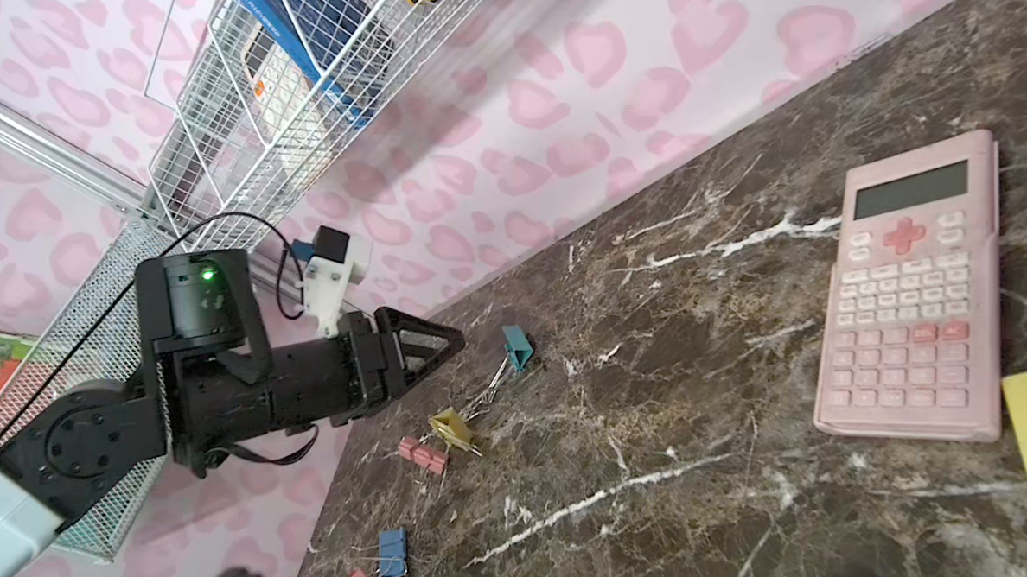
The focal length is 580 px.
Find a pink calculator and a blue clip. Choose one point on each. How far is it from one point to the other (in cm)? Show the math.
Pink calculator: pixel (908, 367), depth ~ 28.9 cm
Blue clip: pixel (516, 342), depth ~ 60.3 cm
Gap in the image plane ~ 20.7 cm
Depth gap = 60.3 - 28.9 = 31.4 cm
Total distance = sqrt(gap in the image plane**2 + depth gap**2) = sqrt(20.7**2 + 31.4**2) = 37.6 cm
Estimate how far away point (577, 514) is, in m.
0.44
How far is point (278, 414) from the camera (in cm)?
39.8
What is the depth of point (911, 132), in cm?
37.3
